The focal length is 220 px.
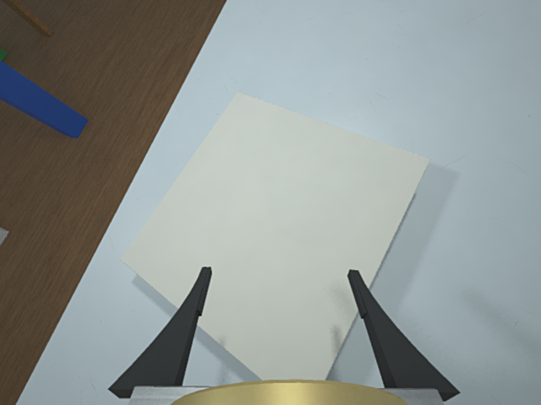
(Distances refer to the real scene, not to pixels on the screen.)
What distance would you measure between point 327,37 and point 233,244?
1.019ft

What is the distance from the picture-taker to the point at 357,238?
185 millimetres

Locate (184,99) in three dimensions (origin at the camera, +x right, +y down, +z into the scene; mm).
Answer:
(-127, -154, 331)

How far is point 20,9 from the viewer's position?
60.21 inches

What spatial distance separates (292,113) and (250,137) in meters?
0.051

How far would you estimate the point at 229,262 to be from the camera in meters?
0.200

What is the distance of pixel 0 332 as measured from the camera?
3.241ft

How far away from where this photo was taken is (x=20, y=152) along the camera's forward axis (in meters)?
1.349

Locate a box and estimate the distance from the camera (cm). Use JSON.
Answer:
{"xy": [277, 233], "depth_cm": 20.0}

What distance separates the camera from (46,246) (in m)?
1.084

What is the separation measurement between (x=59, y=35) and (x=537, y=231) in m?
2.688

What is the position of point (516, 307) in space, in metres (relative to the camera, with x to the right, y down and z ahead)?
(0.199, 0.085, 0.180)

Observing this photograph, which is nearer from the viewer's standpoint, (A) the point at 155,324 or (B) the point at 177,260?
(B) the point at 177,260

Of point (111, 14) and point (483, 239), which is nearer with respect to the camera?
point (483, 239)

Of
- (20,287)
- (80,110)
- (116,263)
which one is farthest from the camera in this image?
(80,110)

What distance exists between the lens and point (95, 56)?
1501 millimetres

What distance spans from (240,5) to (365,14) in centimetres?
20.5

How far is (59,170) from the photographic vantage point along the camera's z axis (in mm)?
1229
